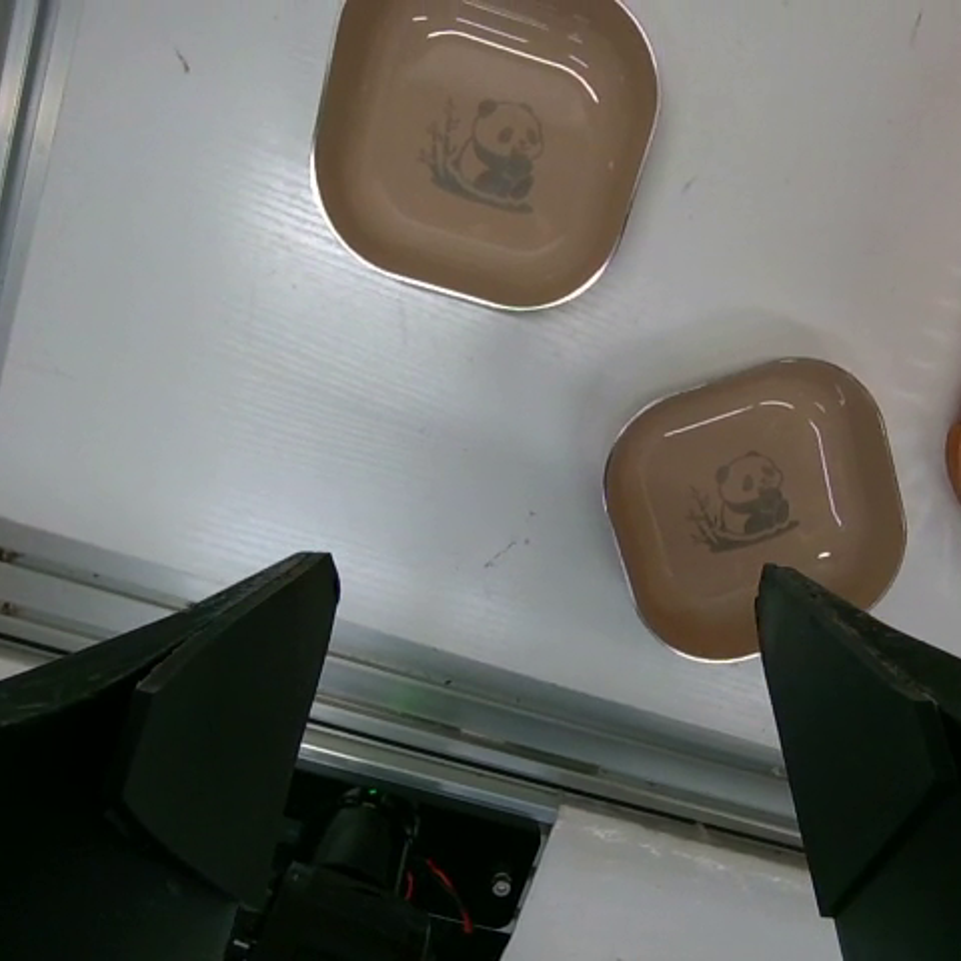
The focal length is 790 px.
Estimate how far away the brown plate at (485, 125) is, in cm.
36.4
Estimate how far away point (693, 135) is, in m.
0.381
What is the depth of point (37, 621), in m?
0.424
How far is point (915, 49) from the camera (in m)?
0.379
